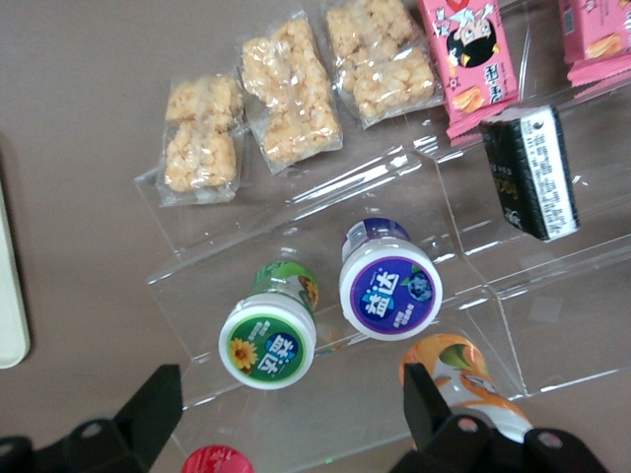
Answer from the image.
<question>In this image, would the green gum at x=271, y=336 be right or left of the blue-lidded bottle at x=388, y=283?</question>
<answer>left</answer>
<question>Would a 9 centimetres gap between the fingers be too small for the green gum at x=271, y=336? Write 1 for yes and 0 for no.</question>
<answer>0</answer>
